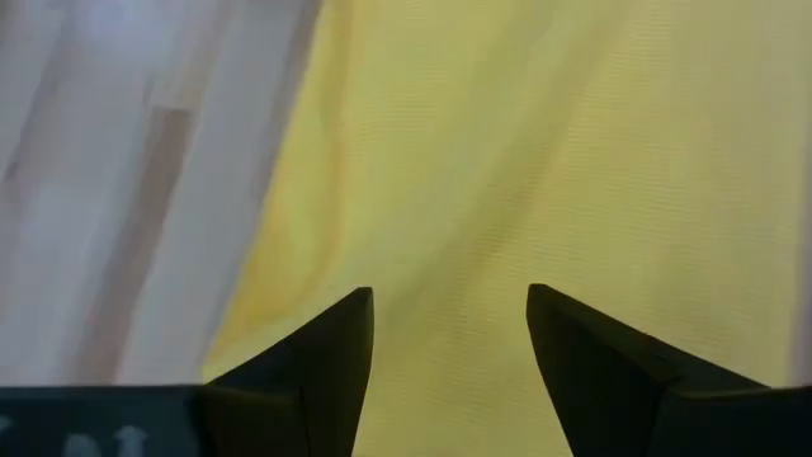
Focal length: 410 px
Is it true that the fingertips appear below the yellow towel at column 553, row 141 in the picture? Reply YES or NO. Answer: YES
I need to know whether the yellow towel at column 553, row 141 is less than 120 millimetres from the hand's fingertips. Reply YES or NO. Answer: YES
